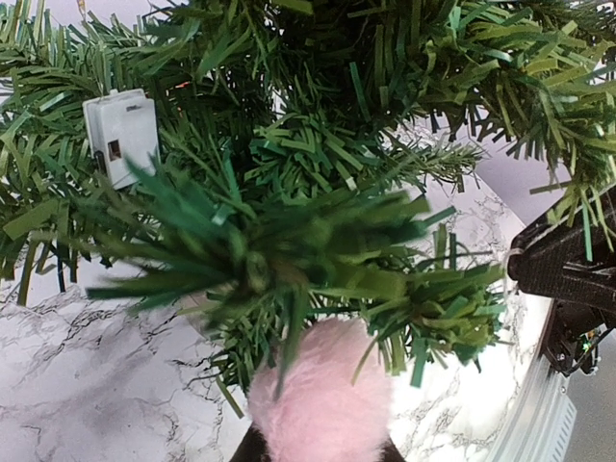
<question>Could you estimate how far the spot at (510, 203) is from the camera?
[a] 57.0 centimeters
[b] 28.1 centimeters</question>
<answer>[a] 57.0 centimeters</answer>
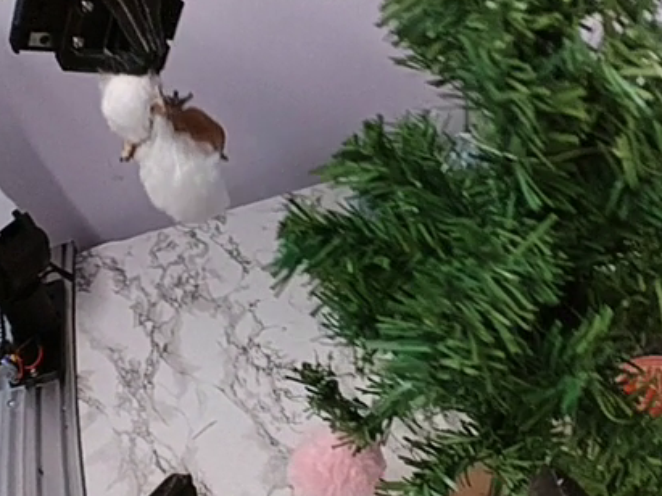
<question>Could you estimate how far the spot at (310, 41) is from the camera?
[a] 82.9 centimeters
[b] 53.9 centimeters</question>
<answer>[a] 82.9 centimeters</answer>
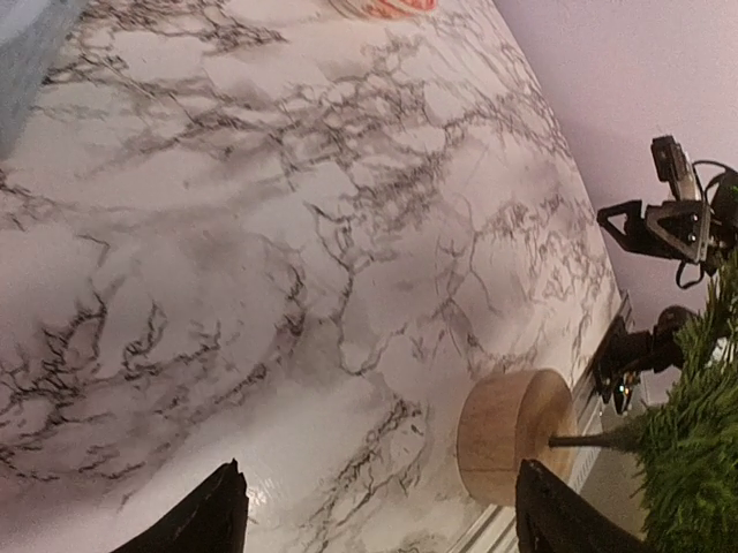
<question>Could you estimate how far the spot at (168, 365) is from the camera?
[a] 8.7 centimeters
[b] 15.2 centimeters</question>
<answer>[b] 15.2 centimeters</answer>
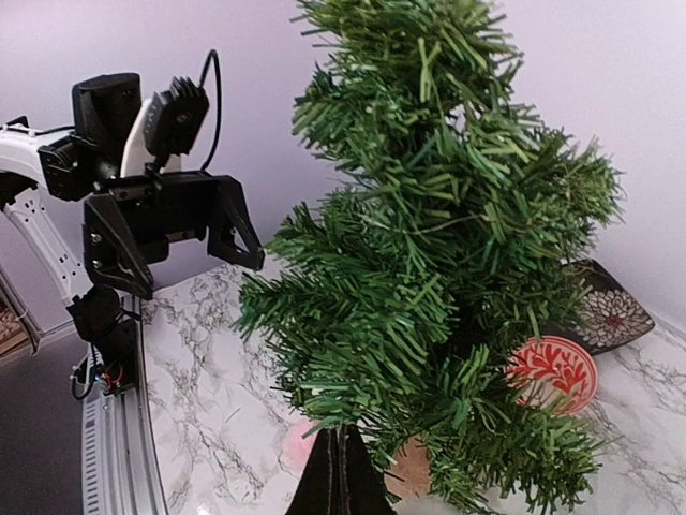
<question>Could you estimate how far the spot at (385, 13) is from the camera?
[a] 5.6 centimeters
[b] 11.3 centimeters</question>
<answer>[b] 11.3 centimeters</answer>
